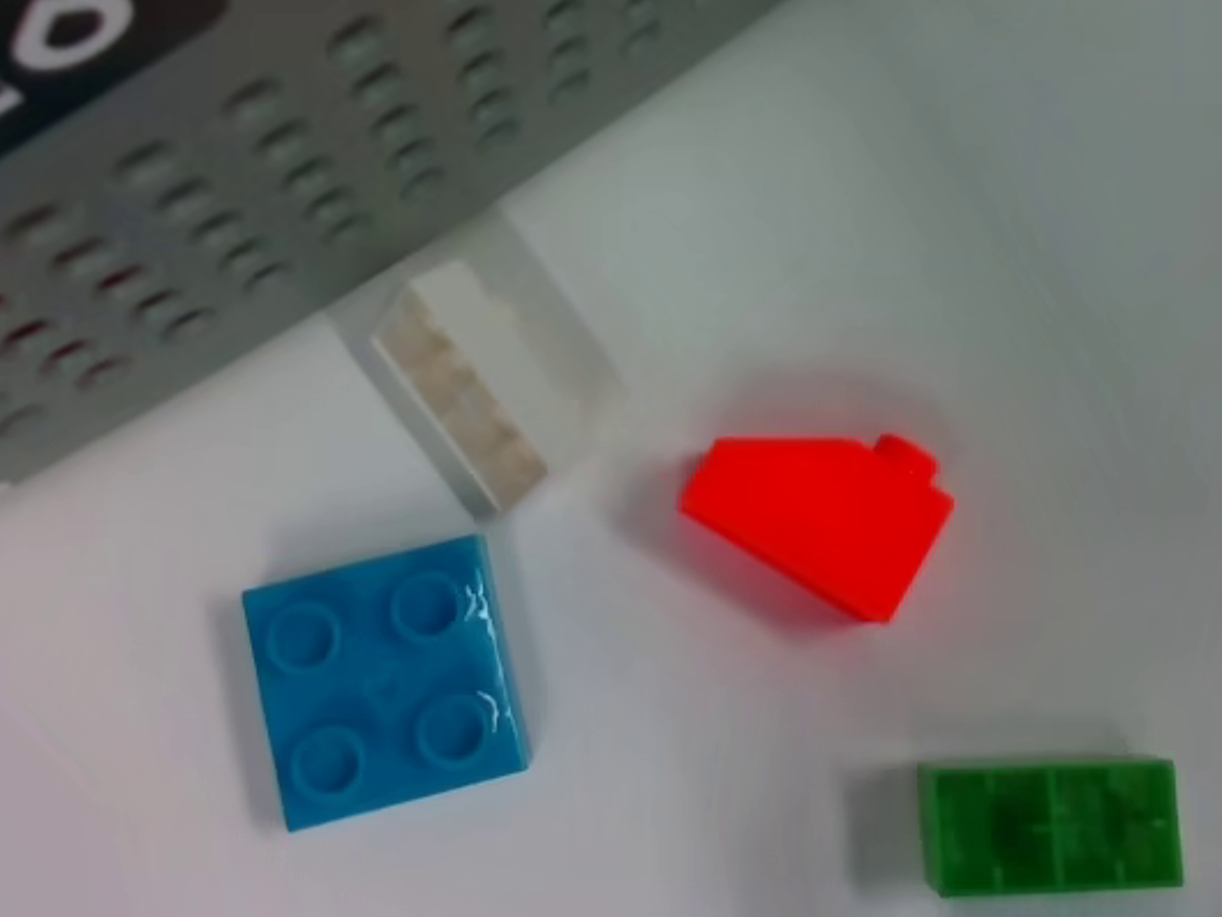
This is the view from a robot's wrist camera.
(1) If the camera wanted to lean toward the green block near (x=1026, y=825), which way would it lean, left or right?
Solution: right
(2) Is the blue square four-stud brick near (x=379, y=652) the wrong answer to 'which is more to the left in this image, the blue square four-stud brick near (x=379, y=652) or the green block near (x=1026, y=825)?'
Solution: no
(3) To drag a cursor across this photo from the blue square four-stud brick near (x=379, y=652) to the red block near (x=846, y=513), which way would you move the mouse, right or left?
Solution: right
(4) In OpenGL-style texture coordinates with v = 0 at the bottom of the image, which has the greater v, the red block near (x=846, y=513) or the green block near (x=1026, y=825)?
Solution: the red block
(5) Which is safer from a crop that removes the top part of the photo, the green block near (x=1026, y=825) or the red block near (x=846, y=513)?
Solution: the green block
